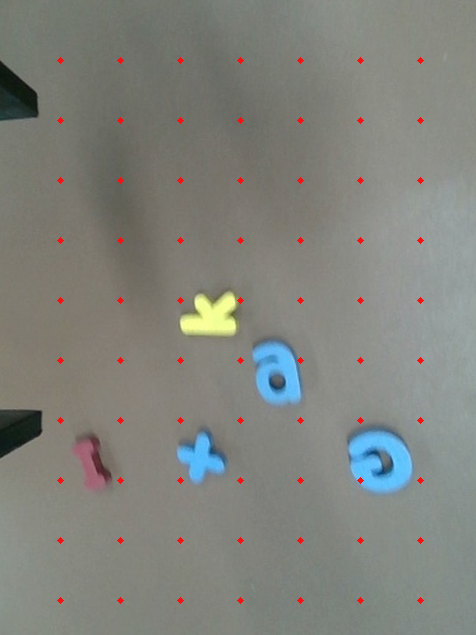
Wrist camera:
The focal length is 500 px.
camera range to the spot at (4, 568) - 0.36 m
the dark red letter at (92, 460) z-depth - 0.32 m
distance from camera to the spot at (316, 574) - 0.29 m
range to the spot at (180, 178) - 0.28 m
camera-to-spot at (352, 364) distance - 0.27 m
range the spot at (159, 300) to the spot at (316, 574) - 0.18 m
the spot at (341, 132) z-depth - 0.25 m
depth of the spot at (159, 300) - 0.29 m
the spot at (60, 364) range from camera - 0.32 m
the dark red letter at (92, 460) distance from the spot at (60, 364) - 0.07 m
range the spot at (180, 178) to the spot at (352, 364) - 0.14 m
